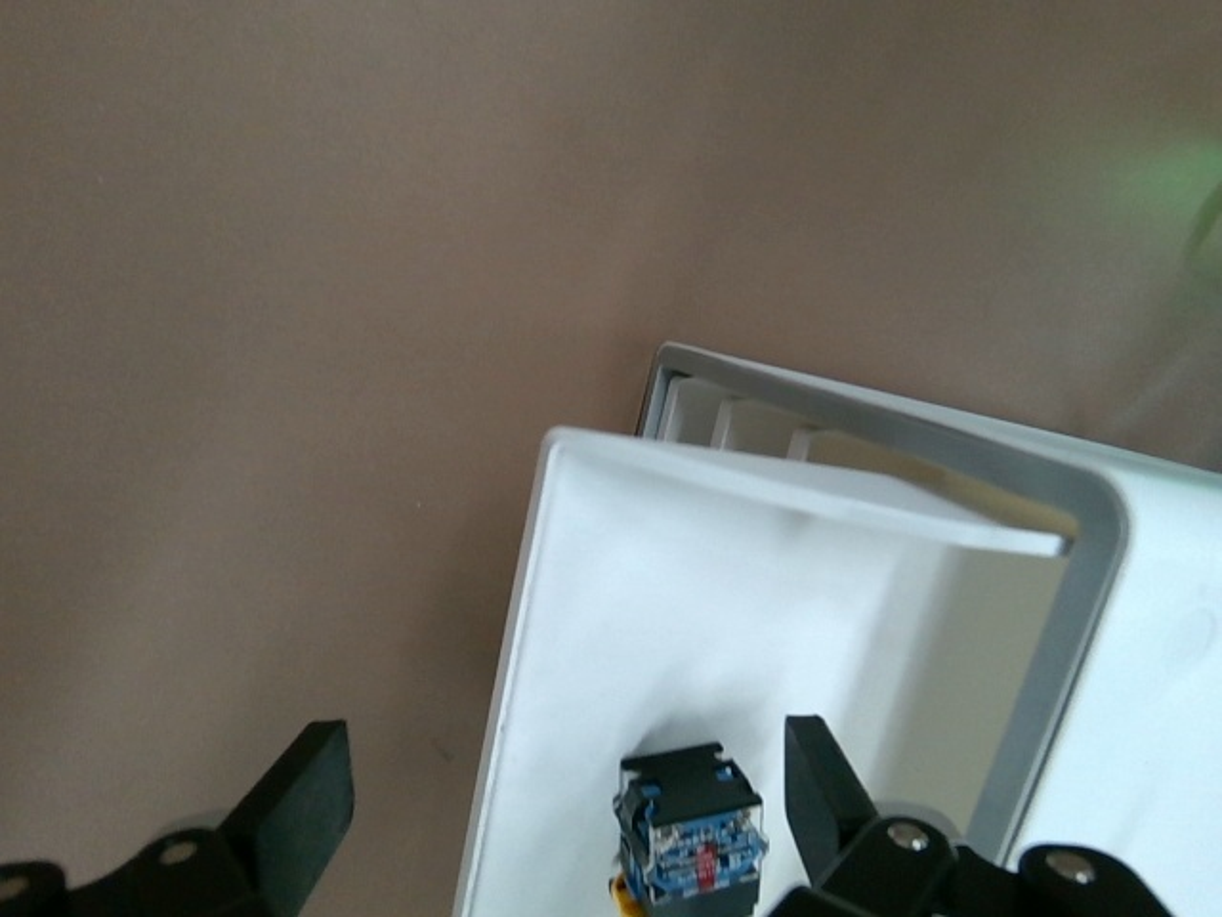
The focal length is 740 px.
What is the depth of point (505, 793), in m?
0.208
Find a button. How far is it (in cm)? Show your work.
Pixel: (692, 828)
Edge pixels: (619, 829), (762, 829)
Size in the image = 762 − 619 = 143 px
Physical size ≈ 4.0 cm
Distance = focal length × physical size ÷ size in the image = 740 × 4.0 ÷ 143 = 20.7 cm
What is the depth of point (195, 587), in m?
0.370
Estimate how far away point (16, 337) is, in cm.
31.9
